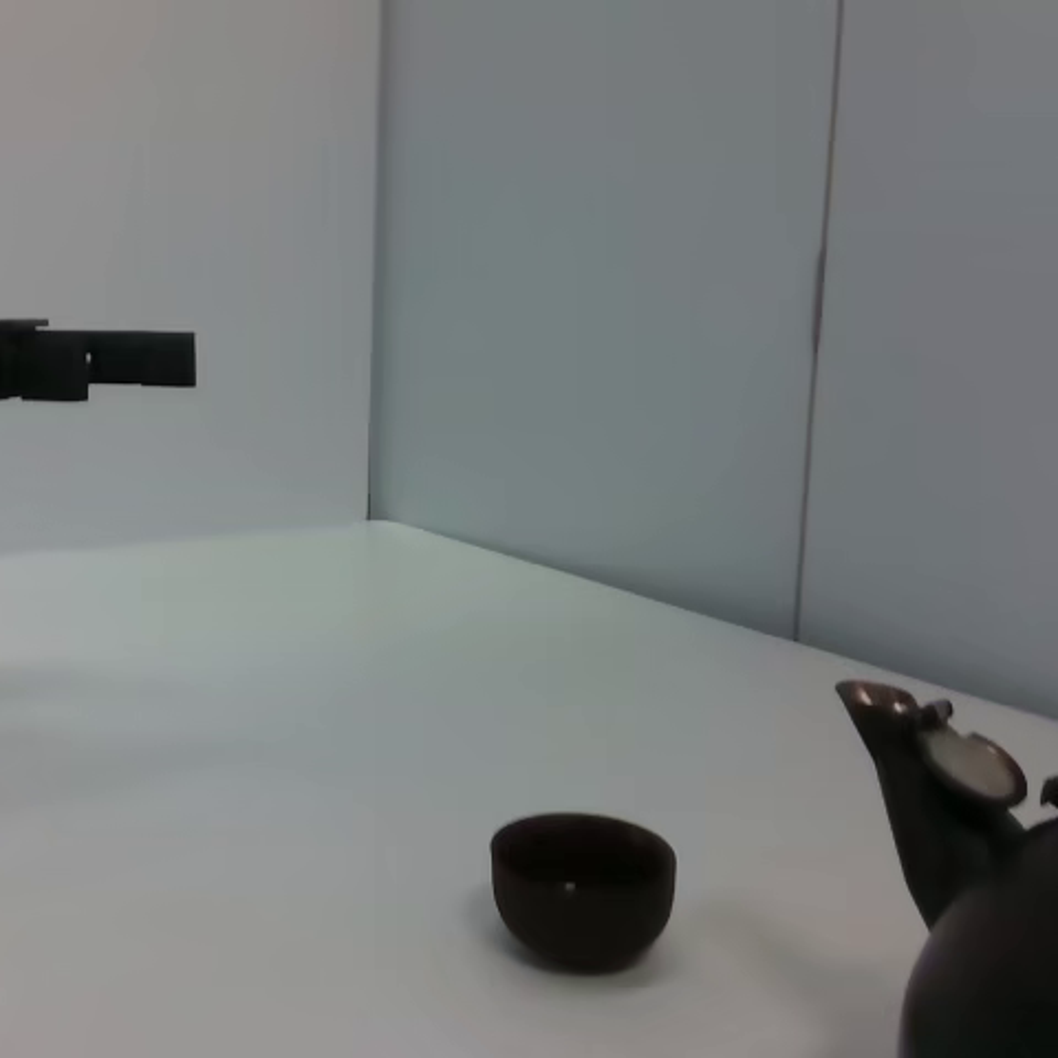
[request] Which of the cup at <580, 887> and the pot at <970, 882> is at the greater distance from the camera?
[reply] The cup is further away.
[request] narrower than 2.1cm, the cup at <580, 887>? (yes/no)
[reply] no
